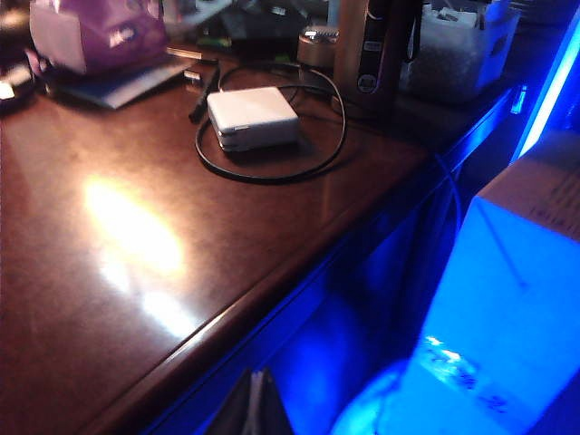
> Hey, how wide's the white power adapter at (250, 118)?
About 3.2 in
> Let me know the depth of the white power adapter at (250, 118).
About 15.8 in
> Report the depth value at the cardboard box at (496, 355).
About 13.9 in
